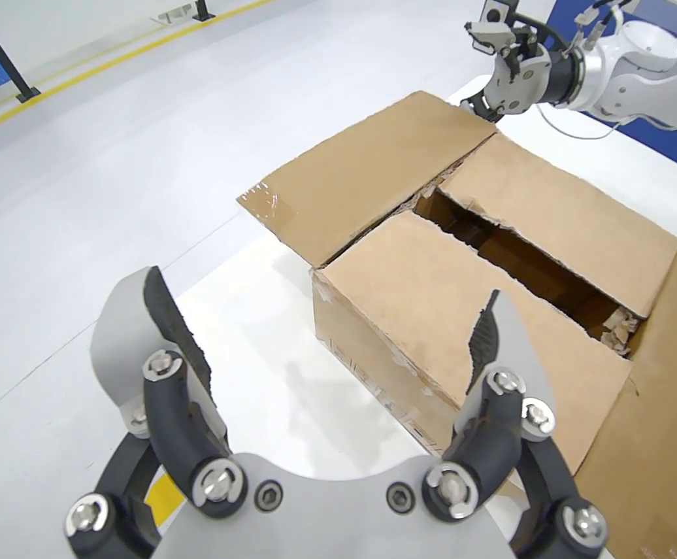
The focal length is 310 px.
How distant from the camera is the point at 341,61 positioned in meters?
2.121

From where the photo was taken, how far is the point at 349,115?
180.1 centimetres

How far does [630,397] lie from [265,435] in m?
0.332

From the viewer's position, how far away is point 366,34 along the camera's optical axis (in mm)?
2361

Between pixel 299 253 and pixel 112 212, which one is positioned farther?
pixel 112 212

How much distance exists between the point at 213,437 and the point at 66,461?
1.243 m

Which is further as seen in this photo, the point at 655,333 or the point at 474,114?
the point at 474,114

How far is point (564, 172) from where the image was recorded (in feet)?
1.144

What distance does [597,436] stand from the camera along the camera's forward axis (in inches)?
8.13

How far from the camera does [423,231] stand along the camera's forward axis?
0.294m

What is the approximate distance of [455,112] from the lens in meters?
0.406

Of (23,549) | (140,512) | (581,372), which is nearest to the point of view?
(140,512)

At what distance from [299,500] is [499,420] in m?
0.052

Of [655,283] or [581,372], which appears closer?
[581,372]

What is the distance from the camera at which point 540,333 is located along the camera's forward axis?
24.6 cm

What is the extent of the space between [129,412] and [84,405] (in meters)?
1.231

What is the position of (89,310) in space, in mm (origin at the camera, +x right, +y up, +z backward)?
(-941, -116, -1131)

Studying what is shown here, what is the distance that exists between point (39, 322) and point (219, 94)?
5.135 ft

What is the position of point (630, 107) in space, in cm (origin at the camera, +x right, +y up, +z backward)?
(33.5, 19.7, -33.9)

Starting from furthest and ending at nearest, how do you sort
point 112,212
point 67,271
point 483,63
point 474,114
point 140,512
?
1. point 483,63
2. point 112,212
3. point 67,271
4. point 474,114
5. point 140,512

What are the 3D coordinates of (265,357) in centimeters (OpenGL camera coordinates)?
(-9.1, -9.8, -39.0)

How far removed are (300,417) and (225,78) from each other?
2.293m

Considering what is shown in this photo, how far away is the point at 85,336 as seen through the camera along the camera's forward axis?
1.080 m
